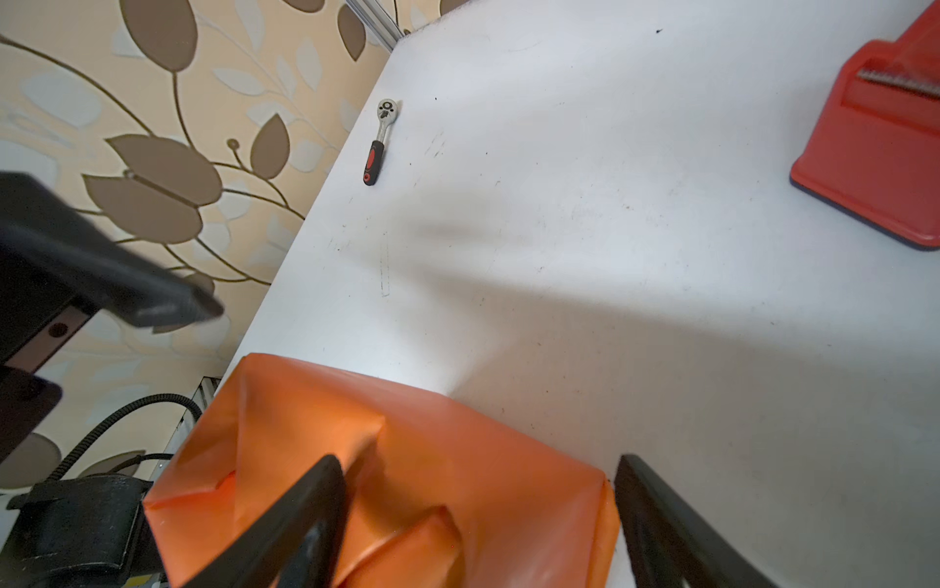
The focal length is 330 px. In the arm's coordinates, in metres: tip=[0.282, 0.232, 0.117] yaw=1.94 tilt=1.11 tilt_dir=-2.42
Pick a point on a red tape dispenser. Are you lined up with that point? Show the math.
Red tape dispenser: pixel (866, 164)
Where the gripper would land if it went straight down: (477, 474)
Error right in the image ≈ 0.138 m
Error up in the image ≈ 0.099 m
Image right, in the arm's axes = (cos(yaw), sin(yaw)) = (cos(1.94), sin(1.94)) = (-0.361, 0.933)
Image up, in the arm's axes = (-sin(yaw), cos(yaw)) = (-0.933, -0.361)
Move = error right · image right + error up · image up = 0.138 · (-0.361, 0.933) + 0.099 · (-0.933, -0.361) = (-0.142, 0.093) m
Goal = tip + move = (0.282, 0.232) + (-0.142, 0.093) = (0.140, 0.325) m
Length of the move = √((-0.142)² + 0.093²) = 0.170 m
Lined up (within 0.02 m)? 0.170 ≥ 0.02, so no
